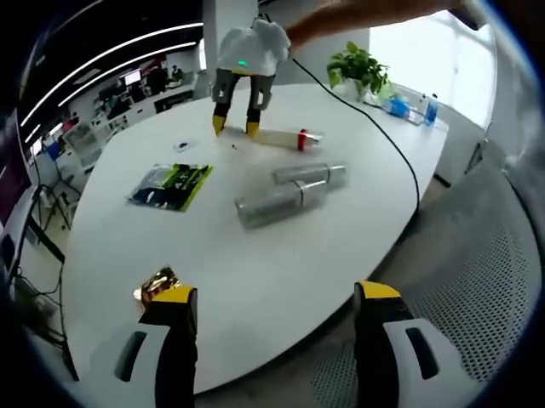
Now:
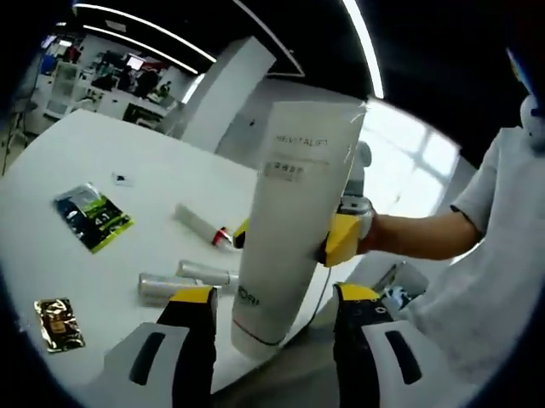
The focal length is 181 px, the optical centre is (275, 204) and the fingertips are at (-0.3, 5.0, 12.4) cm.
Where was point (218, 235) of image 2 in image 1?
[301, 138]
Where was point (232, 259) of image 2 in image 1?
[325, 155]
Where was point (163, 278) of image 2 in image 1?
[261, 194]
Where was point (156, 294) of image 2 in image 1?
[260, 212]
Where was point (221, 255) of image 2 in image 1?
[312, 155]
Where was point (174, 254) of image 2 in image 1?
[264, 170]
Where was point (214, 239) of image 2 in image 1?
[298, 143]
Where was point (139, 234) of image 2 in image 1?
[221, 174]
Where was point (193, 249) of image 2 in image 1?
[281, 159]
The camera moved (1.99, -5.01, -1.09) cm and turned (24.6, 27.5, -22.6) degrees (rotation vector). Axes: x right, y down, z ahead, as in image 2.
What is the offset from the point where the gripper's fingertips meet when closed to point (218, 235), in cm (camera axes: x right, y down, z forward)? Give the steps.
Match in image 1: (301, 138)
Lens distortion: too large to triangulate
Depth ≈ 35.5 cm
Right of the camera ≈ -11.8 cm
Down from the camera ≈ 6.3 cm
Offset = (right, down, depth) - fingertips = (-11.8, 6.3, 35.5) - (-0.3, 5.0, 12.4) = (-11.5, 1.3, 23.1) cm
Between the fingers? no
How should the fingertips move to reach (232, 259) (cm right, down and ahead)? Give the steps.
Match in image 1: (325, 155)
Lens distortion: too large to triangulate
Depth ≈ 36.1 cm
Right of the camera ≈ -9.0 cm
Down from the camera ≈ 11.6 cm
Offset = (right, down, depth) - fingertips = (-9.0, 11.6, 36.1) - (-0.3, 5.0, 12.4) = (-8.7, 6.6, 23.7) cm
Between the fingers? no
